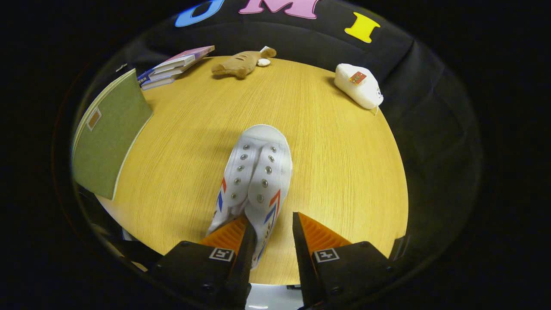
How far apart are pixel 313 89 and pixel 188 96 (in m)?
0.346

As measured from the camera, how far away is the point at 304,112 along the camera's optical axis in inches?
11.35

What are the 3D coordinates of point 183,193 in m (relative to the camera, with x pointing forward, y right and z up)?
(0.167, -0.142, -0.056)

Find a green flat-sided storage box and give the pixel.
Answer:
(109,137)

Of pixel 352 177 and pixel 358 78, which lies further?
pixel 358 78

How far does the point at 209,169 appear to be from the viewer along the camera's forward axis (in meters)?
0.193

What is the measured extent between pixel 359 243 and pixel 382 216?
19.9 centimetres

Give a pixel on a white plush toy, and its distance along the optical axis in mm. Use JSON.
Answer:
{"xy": [360, 85], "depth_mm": 292}

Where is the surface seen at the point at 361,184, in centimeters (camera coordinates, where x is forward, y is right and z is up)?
(22.1, 14.8, -5.1)

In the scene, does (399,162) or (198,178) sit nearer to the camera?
(198,178)

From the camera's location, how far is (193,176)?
7.21 inches

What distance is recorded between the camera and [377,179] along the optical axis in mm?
233

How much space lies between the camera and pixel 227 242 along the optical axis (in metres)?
0.086

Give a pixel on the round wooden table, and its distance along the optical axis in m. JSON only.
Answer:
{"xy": [335, 181], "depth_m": 0.217}

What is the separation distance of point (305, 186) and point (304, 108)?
0.201 metres

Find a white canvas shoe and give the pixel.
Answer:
[254, 181]

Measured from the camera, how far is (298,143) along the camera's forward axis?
24.2cm

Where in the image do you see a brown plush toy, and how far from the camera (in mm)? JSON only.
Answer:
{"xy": [241, 63], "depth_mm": 299}

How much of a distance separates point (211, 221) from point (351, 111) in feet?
1.361

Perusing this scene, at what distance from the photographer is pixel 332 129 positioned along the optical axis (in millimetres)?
276

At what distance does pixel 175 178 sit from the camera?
0.176 m

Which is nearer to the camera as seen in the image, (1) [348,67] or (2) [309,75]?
(1) [348,67]
